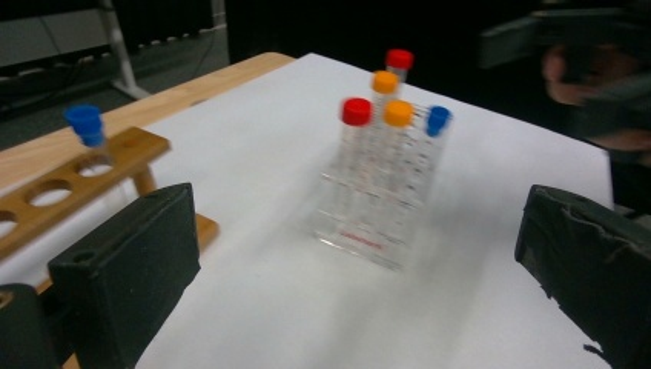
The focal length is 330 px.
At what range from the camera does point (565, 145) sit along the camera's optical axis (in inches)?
18.04

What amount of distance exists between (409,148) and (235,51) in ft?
4.55

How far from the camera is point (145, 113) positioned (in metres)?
0.46

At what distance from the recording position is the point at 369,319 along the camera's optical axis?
9.44 inches

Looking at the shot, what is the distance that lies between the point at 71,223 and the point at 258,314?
182mm

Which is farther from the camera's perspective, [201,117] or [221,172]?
[201,117]

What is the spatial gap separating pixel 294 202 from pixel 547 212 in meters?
0.26

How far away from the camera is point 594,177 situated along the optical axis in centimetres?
40.4

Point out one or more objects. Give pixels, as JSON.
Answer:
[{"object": "clear rack", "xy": [369, 223]}]

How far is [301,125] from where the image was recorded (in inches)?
17.12

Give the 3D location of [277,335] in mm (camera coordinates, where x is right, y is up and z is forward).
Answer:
(-32, -102, 224)

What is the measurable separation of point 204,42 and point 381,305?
2483 millimetres

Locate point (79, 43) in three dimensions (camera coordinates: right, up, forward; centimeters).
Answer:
(-106.3, 61.0, 143.1)

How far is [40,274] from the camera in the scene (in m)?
0.24

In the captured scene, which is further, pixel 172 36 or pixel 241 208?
pixel 172 36

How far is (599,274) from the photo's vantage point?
6.4 cm

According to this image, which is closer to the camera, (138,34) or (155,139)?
(155,139)

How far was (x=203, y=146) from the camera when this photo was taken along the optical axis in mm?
377
